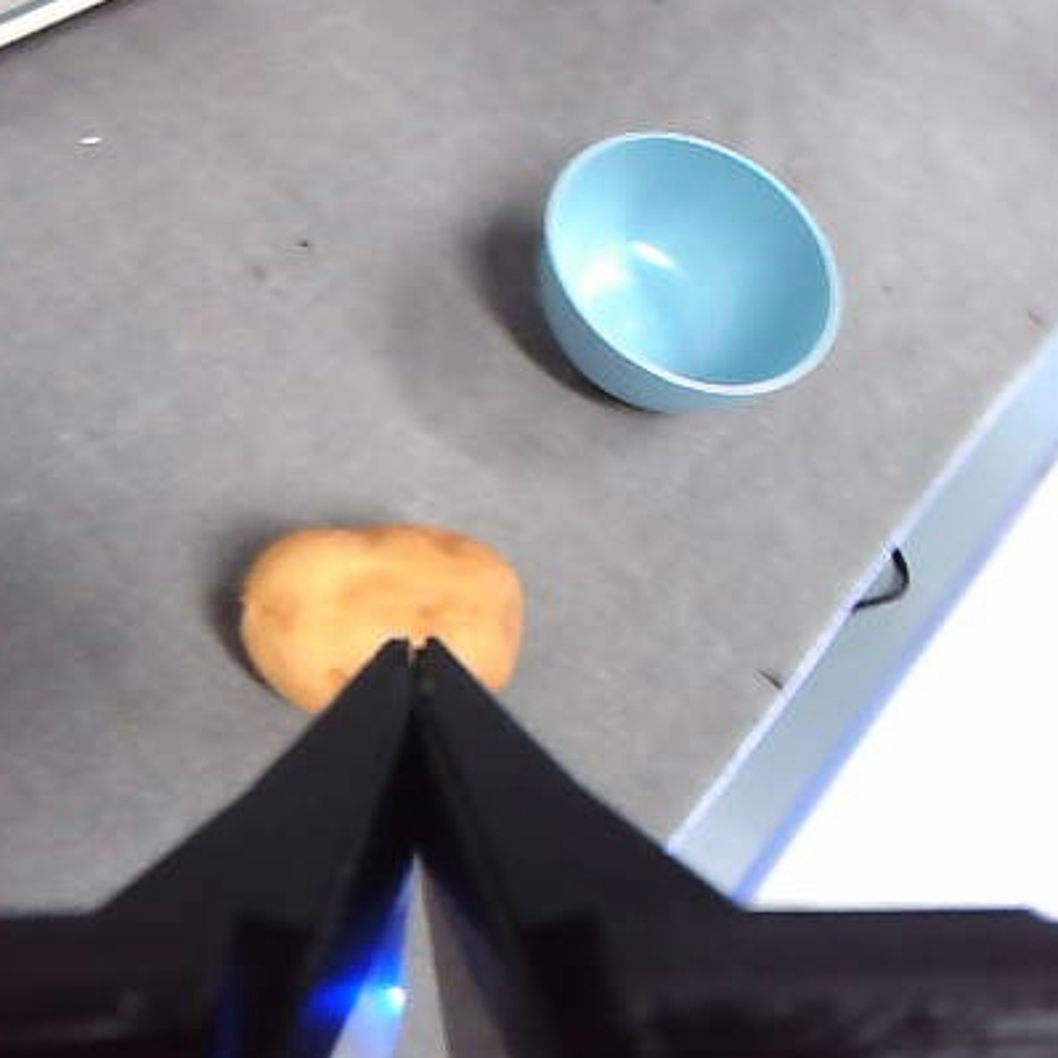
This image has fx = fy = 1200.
Which one is closer to the lens, the potato or the bowl, in this image? -> potato
What width must the gripper clear to close on the bowl? (in millimetres) Just the number. -> 120
